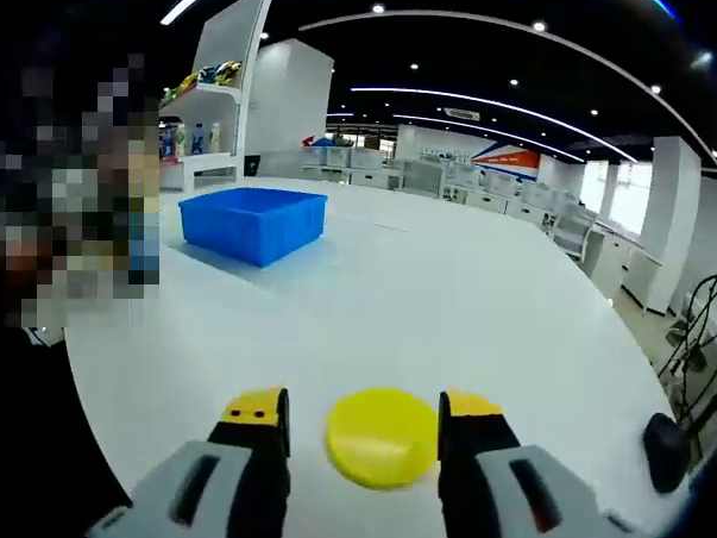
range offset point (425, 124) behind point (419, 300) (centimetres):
463.4
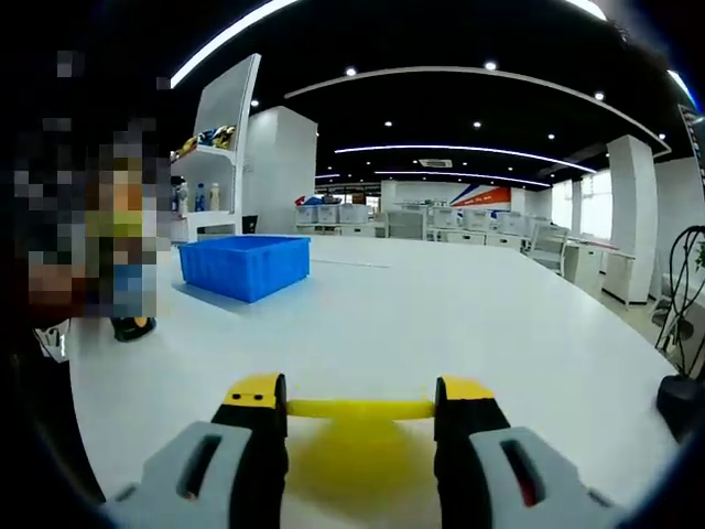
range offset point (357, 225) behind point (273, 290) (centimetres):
239.0
